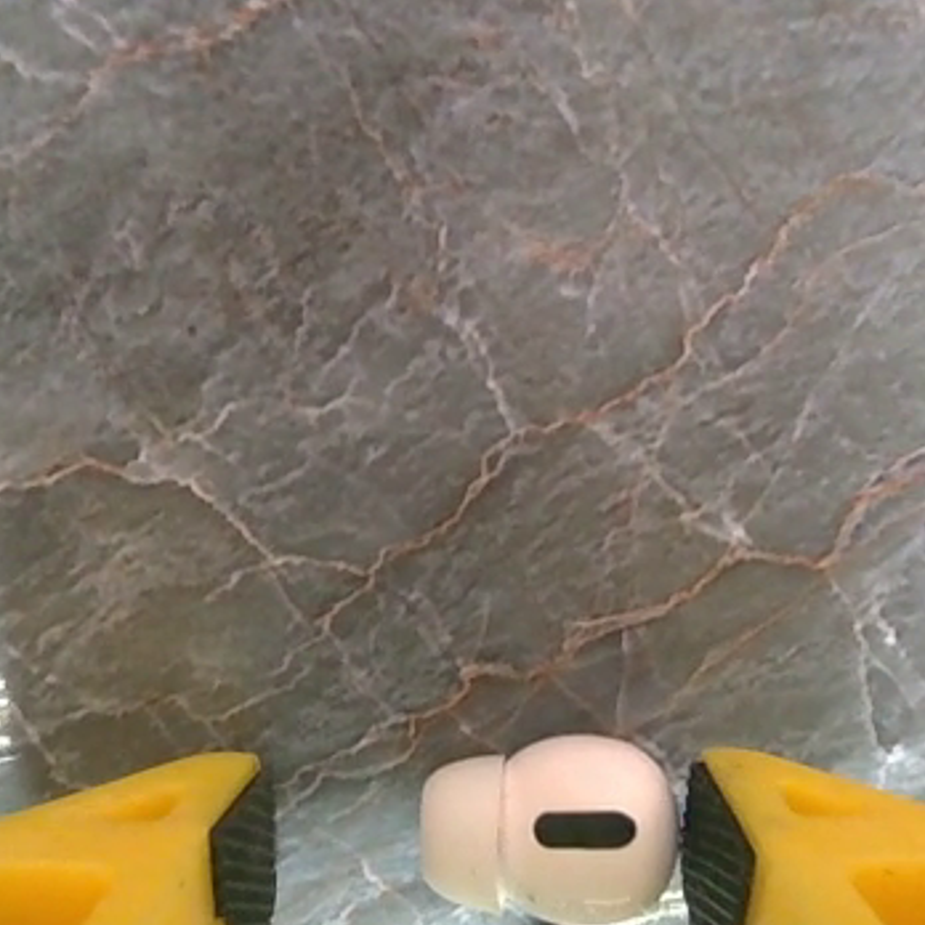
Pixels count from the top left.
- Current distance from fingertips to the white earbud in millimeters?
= 10
